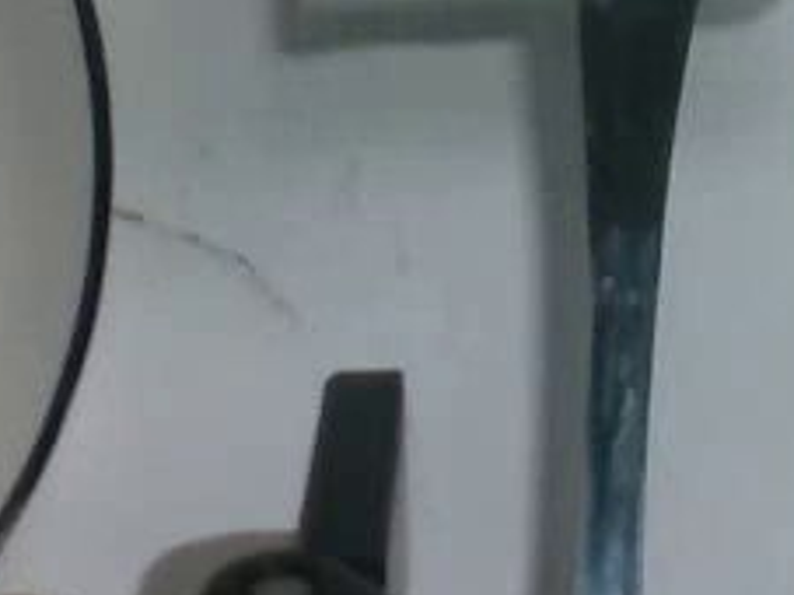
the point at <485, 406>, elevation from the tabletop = 0 inches
